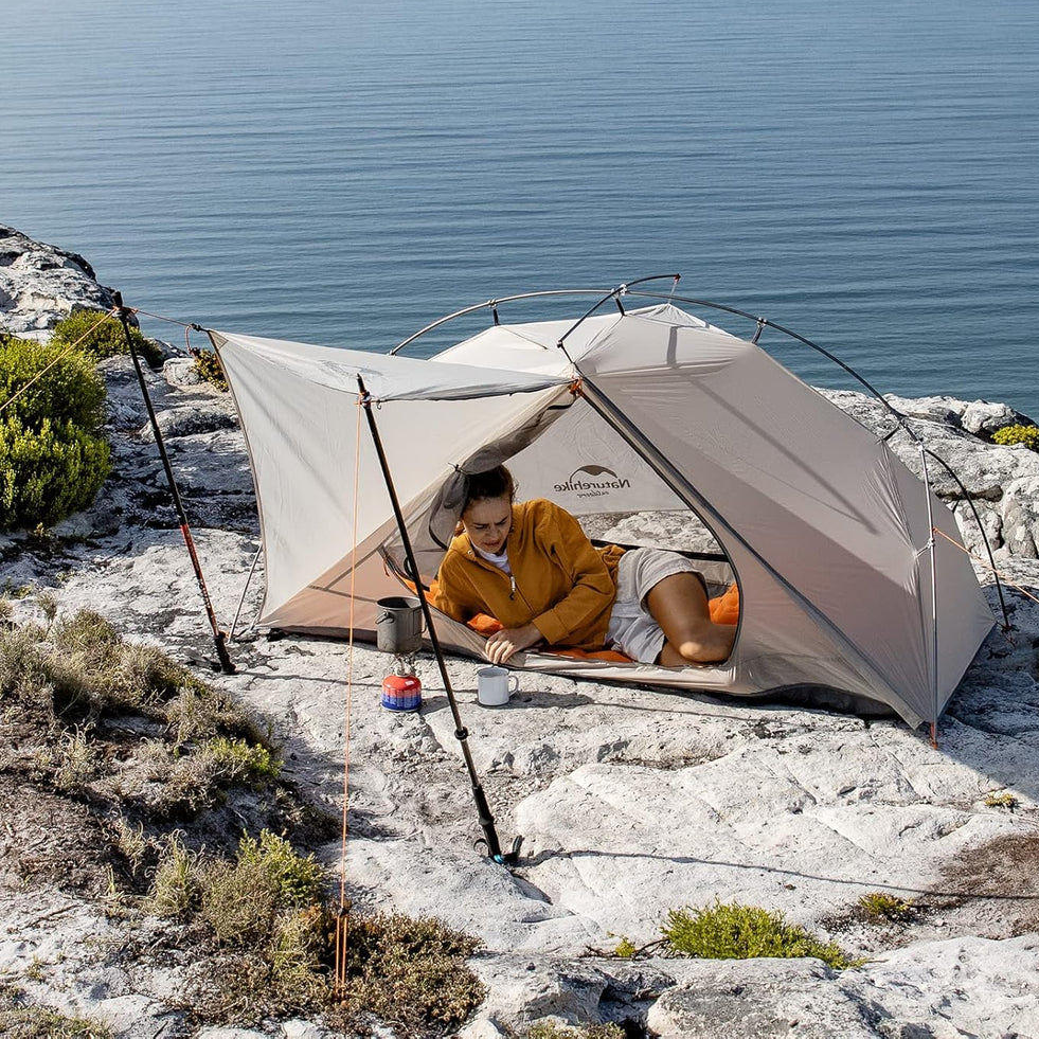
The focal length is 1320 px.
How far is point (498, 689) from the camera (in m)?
7.78
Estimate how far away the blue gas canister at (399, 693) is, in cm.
764.8
